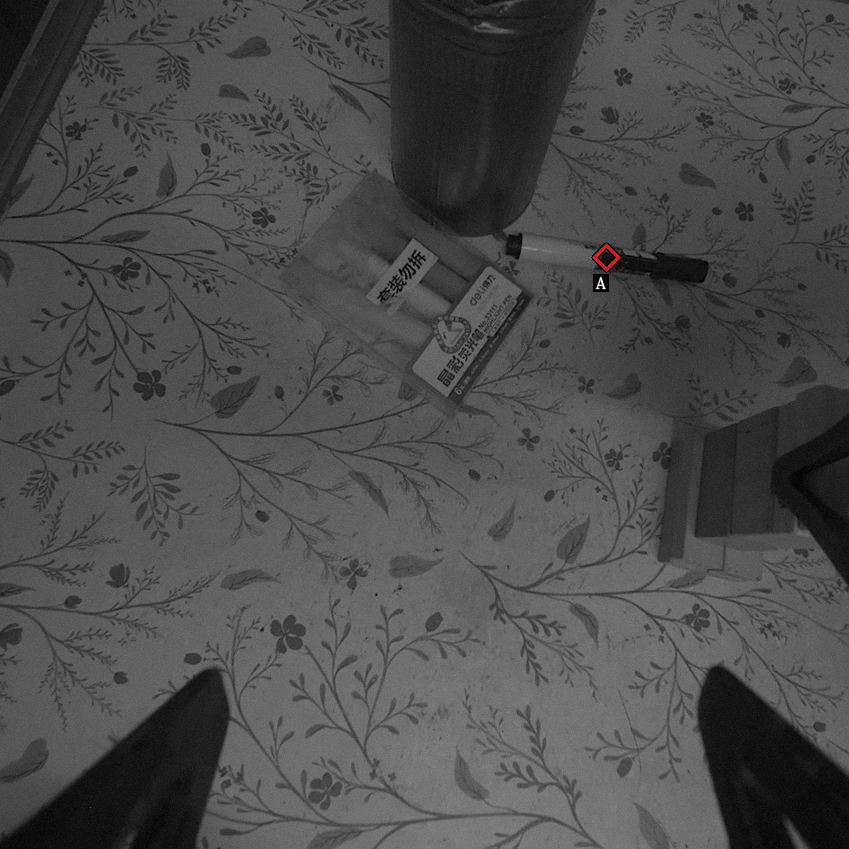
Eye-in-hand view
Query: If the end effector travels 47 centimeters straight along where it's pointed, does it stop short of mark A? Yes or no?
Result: no
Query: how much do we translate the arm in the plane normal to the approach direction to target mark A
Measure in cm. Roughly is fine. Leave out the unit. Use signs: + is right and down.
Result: [10, -4]
